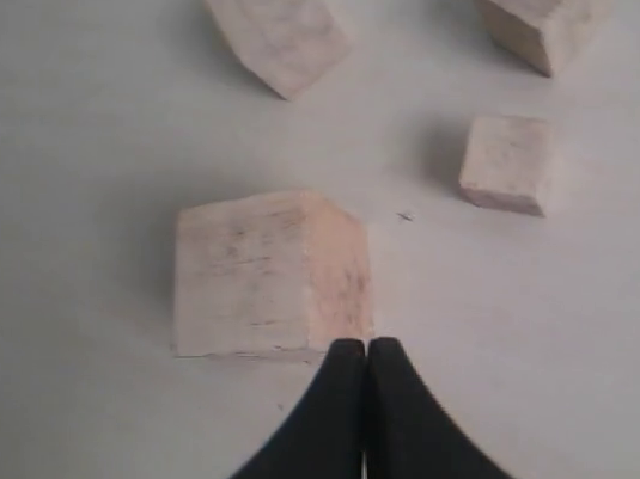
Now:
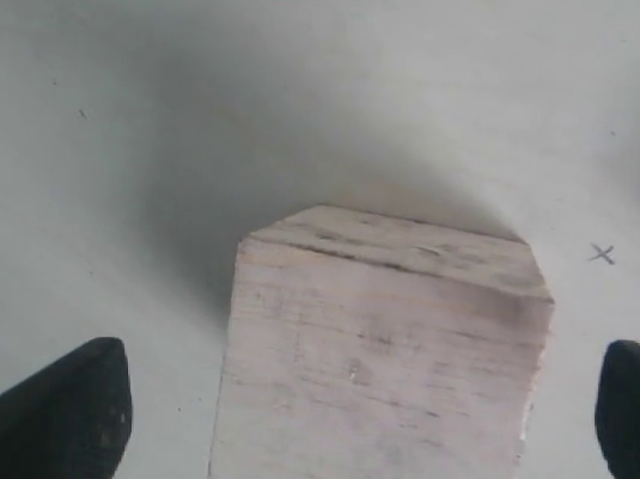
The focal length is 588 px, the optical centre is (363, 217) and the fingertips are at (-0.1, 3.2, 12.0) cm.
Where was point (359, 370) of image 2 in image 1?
[232, 251]
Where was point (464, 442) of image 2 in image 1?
[283, 266]
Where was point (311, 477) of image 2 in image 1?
[219, 316]
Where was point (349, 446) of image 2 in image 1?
[234, 291]
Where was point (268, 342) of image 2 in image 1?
[192, 254]
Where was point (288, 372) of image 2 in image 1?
[202, 265]
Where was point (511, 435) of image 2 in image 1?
[300, 253]
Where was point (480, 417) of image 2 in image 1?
[286, 250]
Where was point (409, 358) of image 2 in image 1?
[252, 235]
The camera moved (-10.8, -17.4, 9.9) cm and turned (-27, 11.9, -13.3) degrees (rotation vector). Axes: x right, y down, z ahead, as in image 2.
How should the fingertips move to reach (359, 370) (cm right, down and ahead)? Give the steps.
Match in image 1: (232, 251)
Lens distortion: small
Without the rotation = (232, 251) rotated by (27, -11.9, 13.3) degrees = (103, -104)
Shift in y = -104 - 370 = -474 px
Pixels from centre = -104 - 217 = -321 px
Depth = (focal length * move down - pixels from centre * move ahead) / shift = (588 * (-17.4) - (-321) * 9.9) / (-474) = (-10231.2 - (-3177.9)) / (-474) = -7053.3 / (-474) = 14.9 cm
Right of the camera = (x - centre x) * depth / focal length = (359 - 363) * 14.9 / 588 = -0.1 cm
Down from the camera = (y - centre y) * depth / focal length = (370 - 217) * 14.9 / 588 = 3.9 cm
Offset = (right, down, depth) - fingertips = (-0.1, 3.9, 14.9) - (-0.1, 3.2, 12.0) = (0.0, 0.7, 2.9) cm
If I closed now, would that point be between the fingertips? no
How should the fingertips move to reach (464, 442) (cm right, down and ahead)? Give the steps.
Match in image 1: (283, 266)
Lens distortion: small
Without the rotation = (283, 266) rotated by (27, -11.9, 13.3) degrees = (164, -67)
Shift in y = -67 - 442 = -509 px
Pixels from centre = -67 - 217 = -284 px
Depth = (focal length * move down - pixels from centre * move ahead) / shift = (588 * (-17.4) - (-284) * 9.9) / (-509) = (-10231.2 - (-2811.6)) / (-509) = -7419.6 / (-509) = 14.6 cm
Right of the camera = (x - centre x) * depth / focal length = (464 - 363) * 14.6 / 588 = 2.5 cm
Down from the camera = (y - centre y) * depth / focal length = (442 - 217) * 14.6 / 588 = 5.6 cm
Offset = (right, down, depth) - fingertips = (2.5, 5.6, 14.6) - (-0.1, 3.2, 12.0) = (2.6, 2.4, 2.6) cm
If I closed now, would that point be between the fingertips? no
